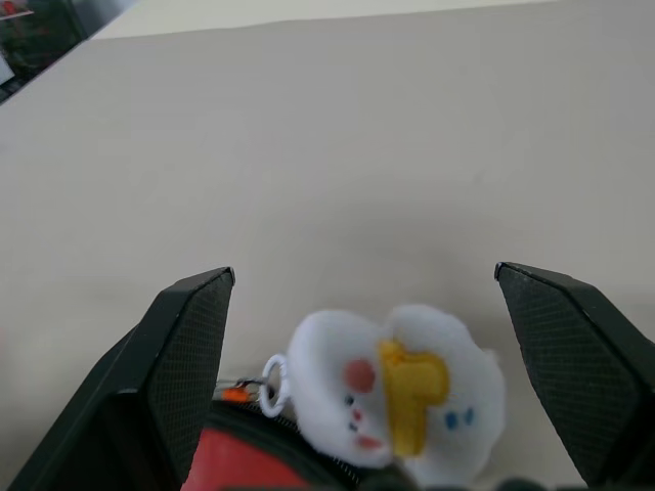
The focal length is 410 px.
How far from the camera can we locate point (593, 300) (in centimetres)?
7.6

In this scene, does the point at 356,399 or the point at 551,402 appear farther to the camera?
the point at 356,399

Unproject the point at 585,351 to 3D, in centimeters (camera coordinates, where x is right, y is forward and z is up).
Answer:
(4.6, 7.0, -1.8)

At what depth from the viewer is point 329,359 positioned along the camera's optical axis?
5.43 inches

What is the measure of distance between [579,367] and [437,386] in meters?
0.059

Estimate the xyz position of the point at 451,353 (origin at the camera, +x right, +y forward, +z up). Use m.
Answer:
(0.041, 0.130, -0.035)

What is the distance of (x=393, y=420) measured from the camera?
0.413ft

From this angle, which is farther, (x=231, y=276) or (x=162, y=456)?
(x=231, y=276)

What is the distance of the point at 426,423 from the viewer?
0.409ft

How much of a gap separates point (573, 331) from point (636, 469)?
23 millimetres

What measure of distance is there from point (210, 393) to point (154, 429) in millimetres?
23

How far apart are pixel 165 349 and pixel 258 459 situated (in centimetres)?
8.9

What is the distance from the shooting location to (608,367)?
2.56 inches

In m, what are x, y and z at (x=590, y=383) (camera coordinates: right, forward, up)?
(0.046, 0.070, -0.024)

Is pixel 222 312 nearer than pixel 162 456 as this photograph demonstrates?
No

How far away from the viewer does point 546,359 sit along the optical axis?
0.275 feet

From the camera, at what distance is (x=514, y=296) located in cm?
10.0

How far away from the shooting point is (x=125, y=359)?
0.208ft

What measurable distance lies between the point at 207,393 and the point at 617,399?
2.88 inches

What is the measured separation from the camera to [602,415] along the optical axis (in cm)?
6.6
